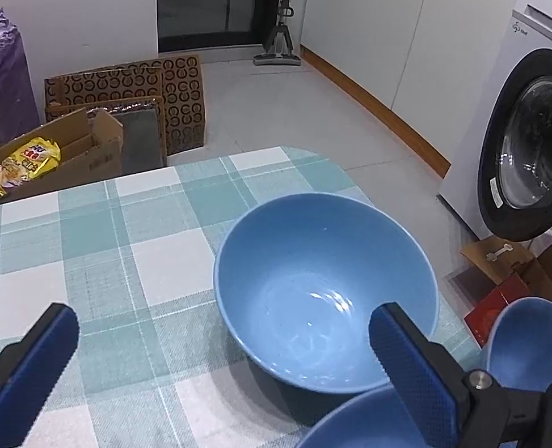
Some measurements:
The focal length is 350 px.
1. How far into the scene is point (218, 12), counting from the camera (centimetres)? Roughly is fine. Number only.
153
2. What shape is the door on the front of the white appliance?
Round, like a porthole.
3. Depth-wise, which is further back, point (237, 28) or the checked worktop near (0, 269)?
point (237, 28)
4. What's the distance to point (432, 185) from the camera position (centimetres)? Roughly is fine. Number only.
125
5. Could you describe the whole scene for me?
A table with a pale green and white checked covering fills much of the view, with blue bowls on and near it and dark gripper fingers reaching in from the edges. Behind it is a tiled floor with a cardboard box holding a yellow packet, some brown patterned panels and the base of a vacuum or floor cleaner. A white front-loading washer or dryer stands on the right.
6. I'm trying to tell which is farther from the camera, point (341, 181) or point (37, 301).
point (341, 181)
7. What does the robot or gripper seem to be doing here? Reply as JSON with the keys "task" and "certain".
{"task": "handling or stacking blue bowls", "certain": false}
